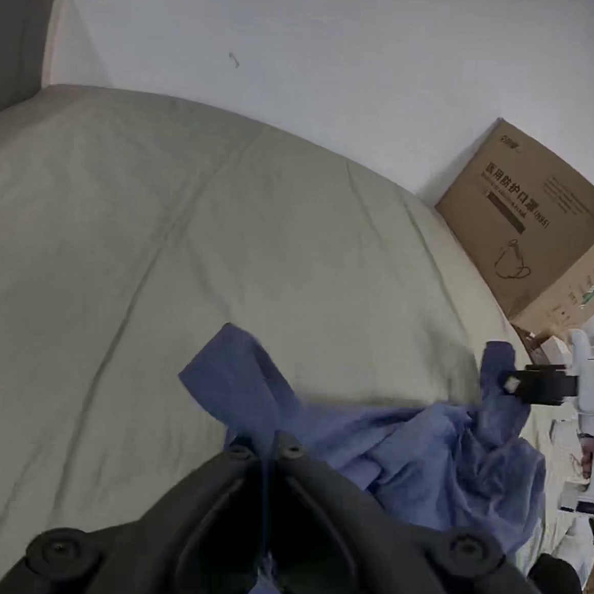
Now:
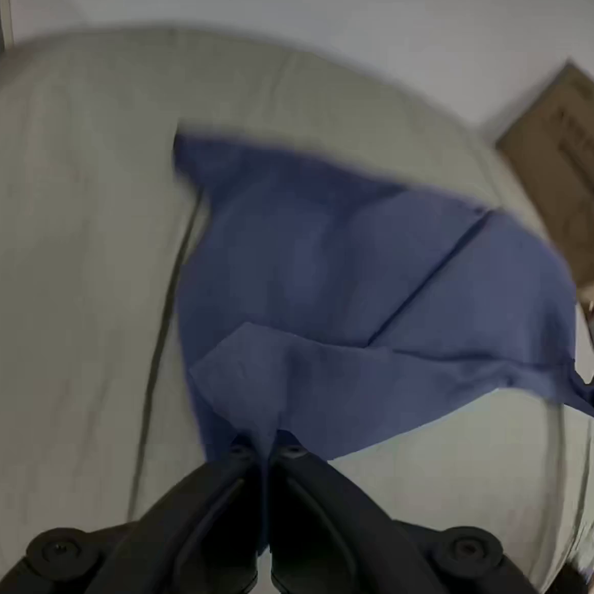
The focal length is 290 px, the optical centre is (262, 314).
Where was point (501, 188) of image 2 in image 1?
[429, 231]
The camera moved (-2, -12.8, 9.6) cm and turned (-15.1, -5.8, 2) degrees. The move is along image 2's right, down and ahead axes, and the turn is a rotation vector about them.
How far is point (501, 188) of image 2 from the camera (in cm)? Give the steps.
Same point in image 1: (429, 231)
Lens distortion: too large to triangulate
Estimated depth ≈ 45.3 cm
